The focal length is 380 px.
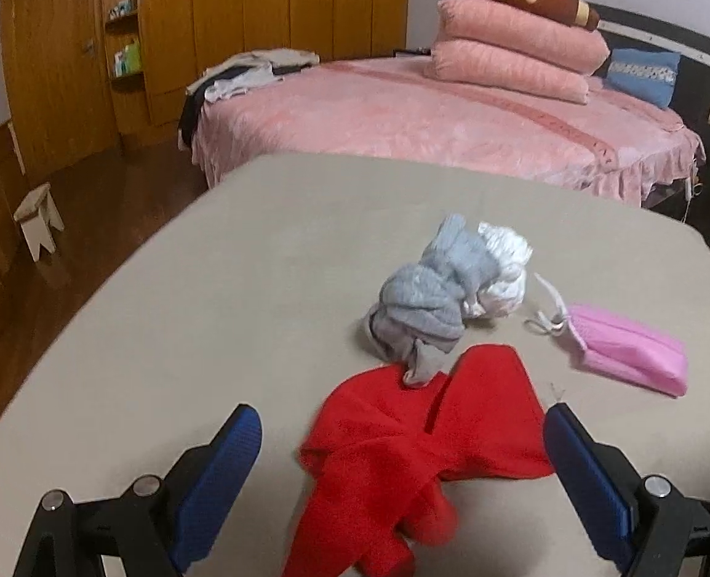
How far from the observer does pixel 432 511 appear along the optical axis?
12.3 cm

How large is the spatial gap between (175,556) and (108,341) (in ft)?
0.706

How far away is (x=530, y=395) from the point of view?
6.70 inches

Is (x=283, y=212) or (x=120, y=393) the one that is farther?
(x=283, y=212)

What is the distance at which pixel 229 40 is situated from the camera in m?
2.361

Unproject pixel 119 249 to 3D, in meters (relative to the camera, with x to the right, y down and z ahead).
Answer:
(-1.012, -0.179, 1.387)

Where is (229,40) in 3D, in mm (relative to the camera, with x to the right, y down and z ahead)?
(-1030, -1901, 2354)

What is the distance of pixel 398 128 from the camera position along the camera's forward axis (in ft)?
2.256

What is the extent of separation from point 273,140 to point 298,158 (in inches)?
12.88

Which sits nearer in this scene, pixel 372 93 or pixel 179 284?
pixel 179 284

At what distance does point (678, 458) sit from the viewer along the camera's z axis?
0.431 ft

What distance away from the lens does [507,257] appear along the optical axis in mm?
192

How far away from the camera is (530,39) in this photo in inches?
39.58

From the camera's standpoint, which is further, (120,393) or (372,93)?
(372,93)

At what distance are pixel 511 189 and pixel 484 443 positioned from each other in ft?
0.999

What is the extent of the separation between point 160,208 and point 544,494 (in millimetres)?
1891

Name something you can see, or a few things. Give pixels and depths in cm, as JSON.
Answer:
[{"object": "grey rag", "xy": [431, 300], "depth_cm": 16.8}, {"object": "white wad", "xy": [507, 268], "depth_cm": 19.0}, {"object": "red cloth", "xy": [419, 454], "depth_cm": 13.2}, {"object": "grey table", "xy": [216, 287], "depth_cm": 25.9}, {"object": "pink mask packet", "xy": [628, 349], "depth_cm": 17.5}]

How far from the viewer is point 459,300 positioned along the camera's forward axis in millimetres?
182
